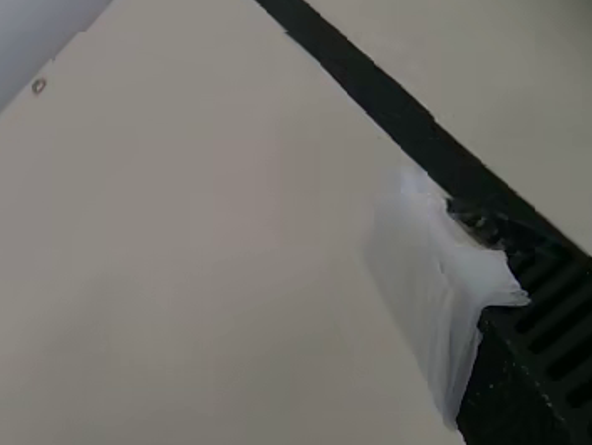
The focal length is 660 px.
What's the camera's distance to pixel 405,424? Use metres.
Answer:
Somewhere near 0.250 m.
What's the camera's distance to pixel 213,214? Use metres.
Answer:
Somewhere near 0.338 m.
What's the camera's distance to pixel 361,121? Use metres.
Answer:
Somewhere near 0.317 m.
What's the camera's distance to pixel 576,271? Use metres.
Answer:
Somewhere near 0.089 m.
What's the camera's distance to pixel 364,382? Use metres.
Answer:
Somewhere near 0.264 m.
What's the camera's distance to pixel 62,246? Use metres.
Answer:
Somewhere near 0.386 m.
